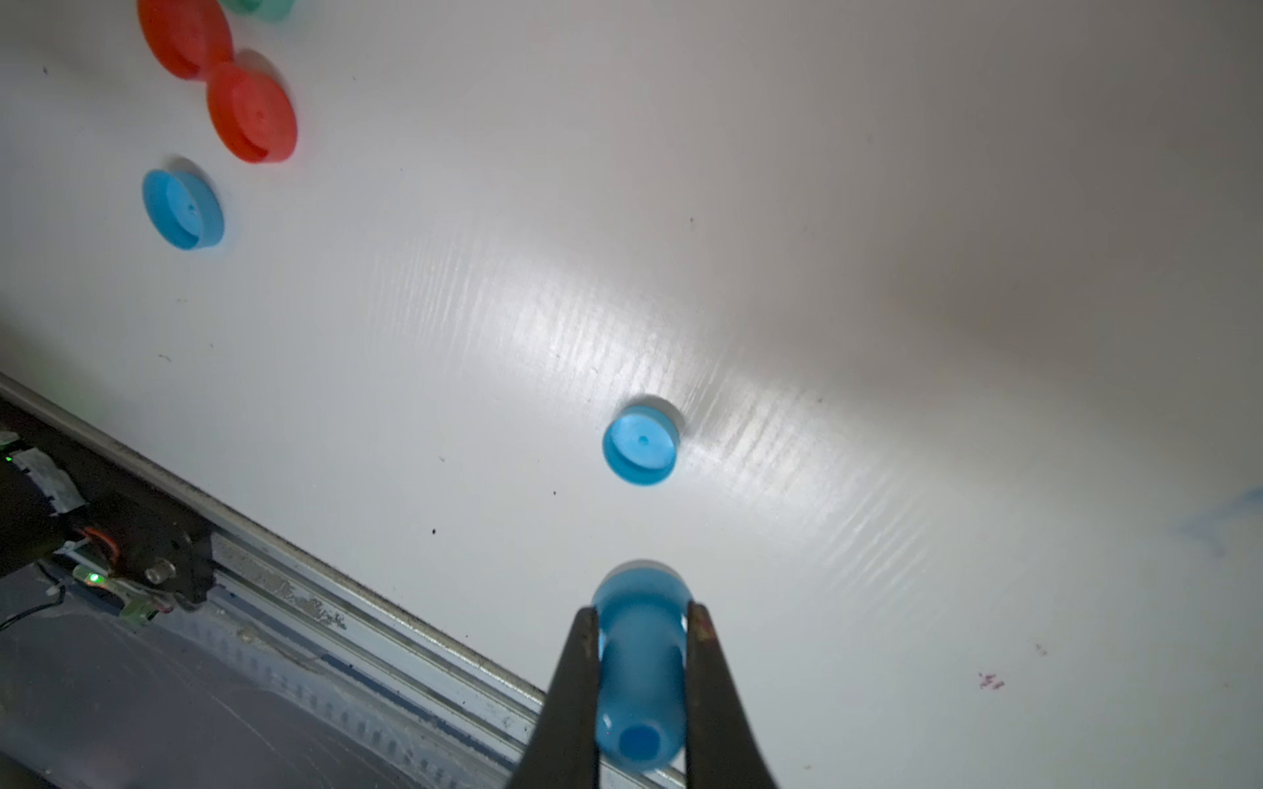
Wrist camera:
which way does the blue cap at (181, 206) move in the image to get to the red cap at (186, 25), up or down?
Up.
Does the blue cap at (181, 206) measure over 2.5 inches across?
No.
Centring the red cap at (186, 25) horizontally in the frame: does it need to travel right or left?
Right.
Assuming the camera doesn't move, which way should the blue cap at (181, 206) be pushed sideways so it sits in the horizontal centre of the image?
Right.
